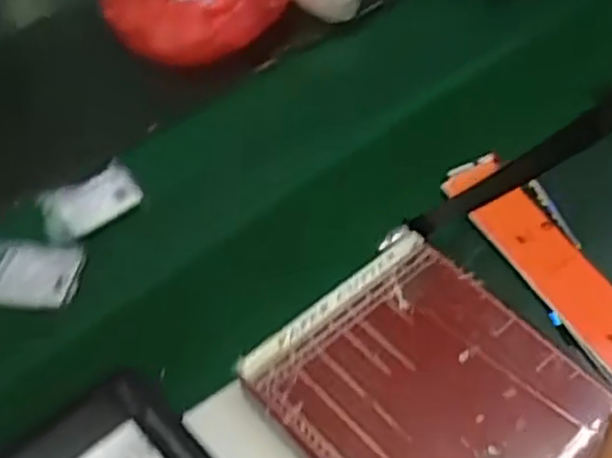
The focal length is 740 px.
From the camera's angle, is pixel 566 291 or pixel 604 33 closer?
pixel 566 291

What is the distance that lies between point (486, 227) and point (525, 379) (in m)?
0.21

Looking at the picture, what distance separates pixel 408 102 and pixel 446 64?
0.08m

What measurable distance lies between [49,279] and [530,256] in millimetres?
543

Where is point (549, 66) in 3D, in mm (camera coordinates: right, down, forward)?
(370, -248, 1098)

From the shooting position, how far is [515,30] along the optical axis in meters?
1.10

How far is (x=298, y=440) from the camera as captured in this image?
2.227ft

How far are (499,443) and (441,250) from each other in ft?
0.74

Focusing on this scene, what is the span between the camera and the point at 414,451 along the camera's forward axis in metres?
0.66

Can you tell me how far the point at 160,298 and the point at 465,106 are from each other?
530mm

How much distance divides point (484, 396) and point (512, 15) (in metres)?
0.65

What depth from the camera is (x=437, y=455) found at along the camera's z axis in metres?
0.66

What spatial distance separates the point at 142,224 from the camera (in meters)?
0.96

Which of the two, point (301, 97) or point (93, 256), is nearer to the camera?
point (93, 256)

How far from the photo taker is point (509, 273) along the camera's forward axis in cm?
81.6

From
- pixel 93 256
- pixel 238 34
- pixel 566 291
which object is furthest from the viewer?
pixel 238 34

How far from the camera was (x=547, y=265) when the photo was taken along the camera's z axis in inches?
32.82

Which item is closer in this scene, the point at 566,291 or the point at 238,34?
the point at 566,291

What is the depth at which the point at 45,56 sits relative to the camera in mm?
1072

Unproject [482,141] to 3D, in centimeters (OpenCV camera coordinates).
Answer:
(27.7, -13.7, 114.0)

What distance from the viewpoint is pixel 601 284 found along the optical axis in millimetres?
813

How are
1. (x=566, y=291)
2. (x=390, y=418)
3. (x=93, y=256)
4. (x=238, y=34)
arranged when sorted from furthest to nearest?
(x=238, y=34) > (x=93, y=256) > (x=566, y=291) > (x=390, y=418)

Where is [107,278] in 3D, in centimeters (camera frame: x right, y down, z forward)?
(-24.0, 6.1, 93.7)
